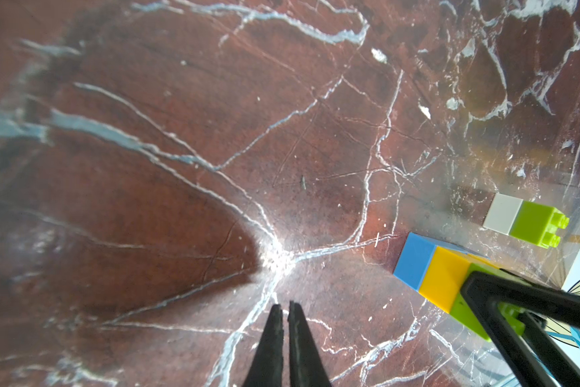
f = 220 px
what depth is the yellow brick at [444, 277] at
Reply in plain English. Seen from the camera, the yellow brick at [444, 277] lies at a depth of 5.6 inches.
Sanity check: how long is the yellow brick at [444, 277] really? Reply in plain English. The span of the yellow brick at [444, 277] along its longest direction is 1.4 inches.
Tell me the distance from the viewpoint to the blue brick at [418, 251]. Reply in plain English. The camera depth at the blue brick at [418, 251] is 6.0 inches.
